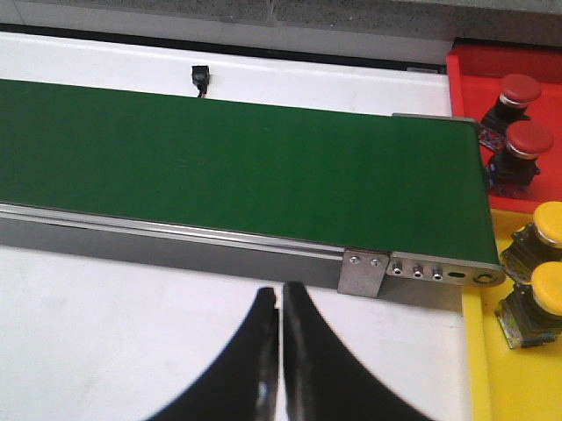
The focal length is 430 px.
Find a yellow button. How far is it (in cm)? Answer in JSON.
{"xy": [547, 274], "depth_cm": 29.2}
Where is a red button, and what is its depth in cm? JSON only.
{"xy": [529, 138], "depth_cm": 37.1}
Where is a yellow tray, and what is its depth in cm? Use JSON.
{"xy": [515, 383], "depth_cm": 32.2}
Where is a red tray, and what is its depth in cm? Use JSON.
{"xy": [477, 67], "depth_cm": 53.6}
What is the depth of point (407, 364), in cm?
33.4
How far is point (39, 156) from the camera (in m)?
0.381
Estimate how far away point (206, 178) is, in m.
0.361
